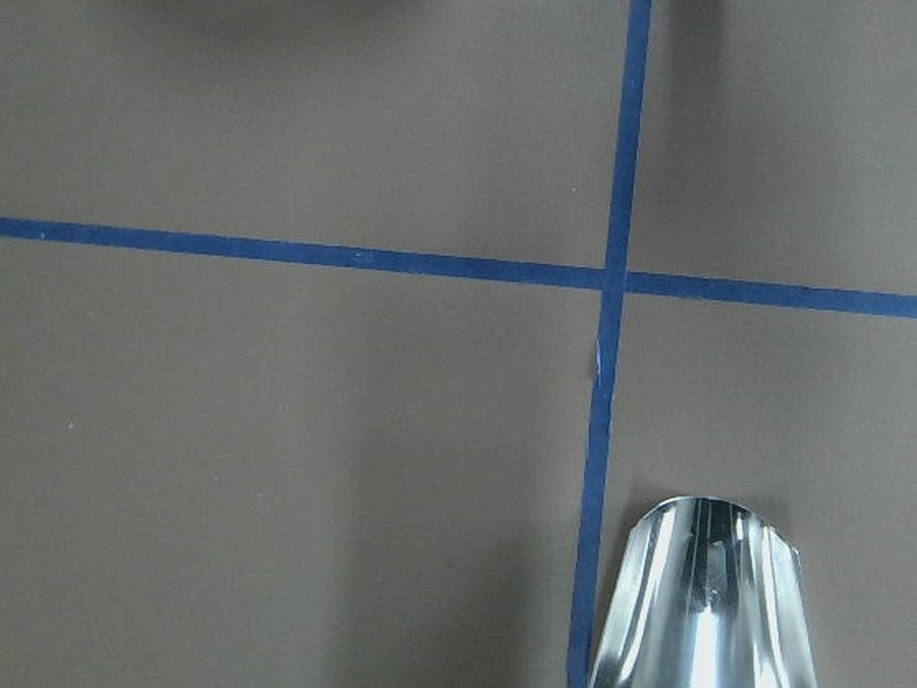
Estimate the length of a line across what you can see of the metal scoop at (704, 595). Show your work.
Physical size ≈ 8.2 cm
Edge pixels: (611, 595), (802, 595)
Size in pixels = 802 − 611 = 191 px
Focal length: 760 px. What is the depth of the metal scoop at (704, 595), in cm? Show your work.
Distance from the camera = focal length × physical size ÷ size in pixels = 760 × 8.2 ÷ 191 = 32.6 cm
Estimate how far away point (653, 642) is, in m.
0.324
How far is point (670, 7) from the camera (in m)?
0.362
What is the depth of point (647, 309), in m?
0.353
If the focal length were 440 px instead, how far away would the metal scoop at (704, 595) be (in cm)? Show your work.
Distance from the camera = focal length × physical size ÷ size in pixels = 440 × 8.2 ÷ 191 = 18.9 cm
